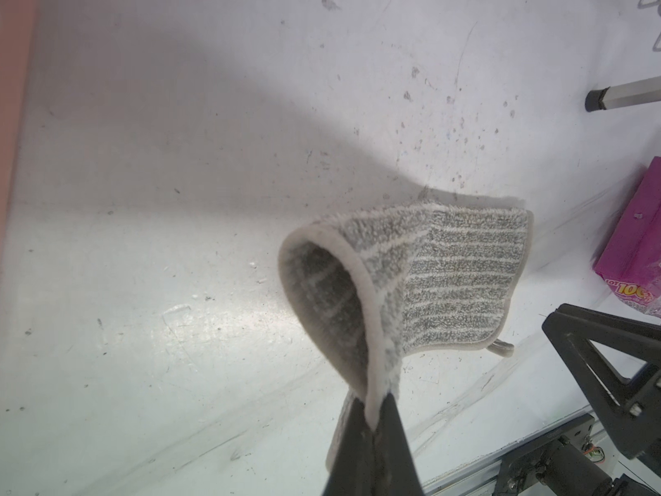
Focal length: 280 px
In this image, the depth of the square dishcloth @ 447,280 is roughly eight inches.
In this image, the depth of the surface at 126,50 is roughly five inches.
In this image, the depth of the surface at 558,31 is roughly seven inches.
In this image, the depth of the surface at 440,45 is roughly six inches.
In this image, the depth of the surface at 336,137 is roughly six inches.
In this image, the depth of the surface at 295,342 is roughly seven inches.
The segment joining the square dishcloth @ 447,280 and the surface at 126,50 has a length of eight inches.
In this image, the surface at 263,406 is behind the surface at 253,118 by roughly two inches.
